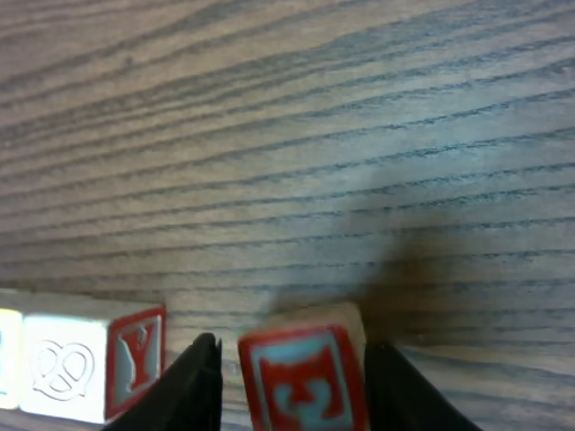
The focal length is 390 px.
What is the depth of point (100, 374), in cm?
11.1
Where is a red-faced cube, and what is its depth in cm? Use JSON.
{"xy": [301, 354], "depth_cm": 8.4}
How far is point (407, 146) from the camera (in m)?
0.12
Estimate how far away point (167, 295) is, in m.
0.14
